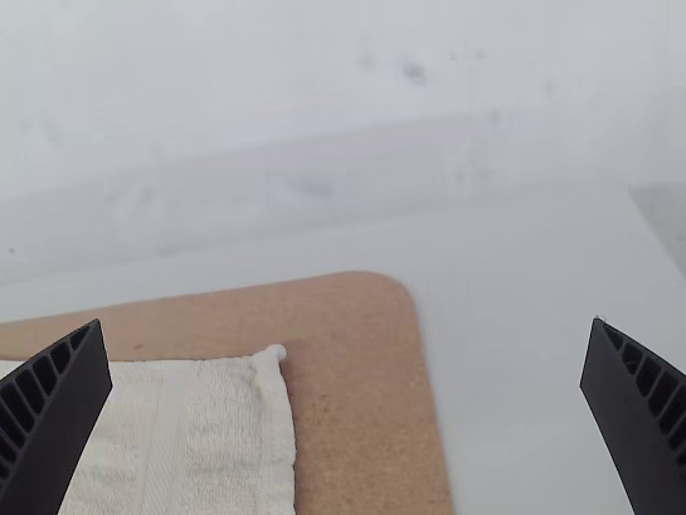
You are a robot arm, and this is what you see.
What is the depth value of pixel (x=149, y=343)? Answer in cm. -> Close to 43.0 cm.
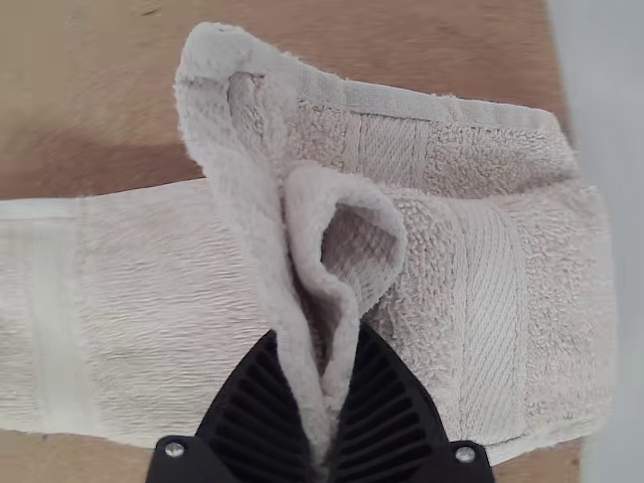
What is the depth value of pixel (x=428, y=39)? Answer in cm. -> Close to 20.7 cm.
